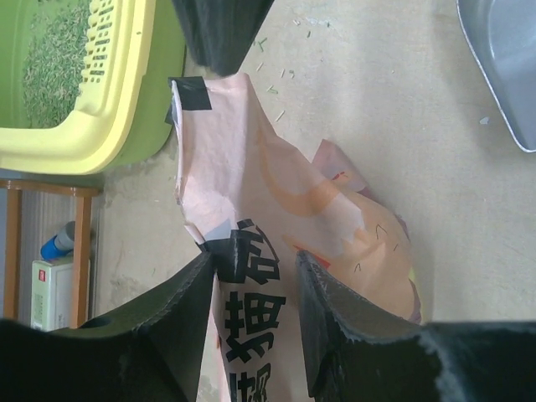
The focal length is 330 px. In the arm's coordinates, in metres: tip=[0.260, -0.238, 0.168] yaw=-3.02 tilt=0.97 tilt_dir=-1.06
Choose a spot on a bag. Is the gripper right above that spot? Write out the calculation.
Bag: pixel (257, 204)
Spot straight below the gripper: (254, 258)
Gap right in the picture ~ 0.000 m
Gap up in the picture ~ 0.024 m
Picture right, in the arm's axes = (cos(yaw), sin(yaw)) = (cos(-3.02), sin(-3.02)) = (-0.993, -0.121)
Picture up, in the arm's axes = (-sin(yaw), cos(yaw)) = (0.121, -0.993)
Move = gap right * picture right + gap up * picture up = 0.000 * (-0.993, -0.121) + 0.024 * (0.121, -0.993) = (0.003, -0.024) m
New position = tip + move = (0.260, -0.238) + (0.003, -0.024) = (0.263, -0.262) m
Length of the move = sqrt(0.003**2 + (-0.024)**2) = 0.024 m
Lined up (within 0.02 m)? 0.024 >= 0.02, so no
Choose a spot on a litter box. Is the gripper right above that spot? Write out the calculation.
Litter box: pixel (114, 127)
Spot straight below the gripper: (254, 258)
Gap right in the picture ~ -0.169 m
Gap up in the picture ~ 0.094 m
Picture right, in the arm's axes = (cos(yaw), sin(yaw)) = (cos(-3.02), sin(-3.02)) = (-0.993, -0.121)
Picture up, in the arm's axes = (-sin(yaw), cos(yaw)) = (0.121, -0.993)
Move = gap right * picture right + gap up * picture up = -0.169 * (-0.993, -0.121) + 0.094 * (0.121, -0.993) = (0.179, -0.073) m
New position = tip + move = (0.260, -0.238) + (0.179, -0.073) = (0.439, -0.311) m
Length of the move = sqrt(0.179**2 + (-0.073)**2) = 0.193 m
Lined up (within 0.02 m)? 0.193 >= 0.02, so no
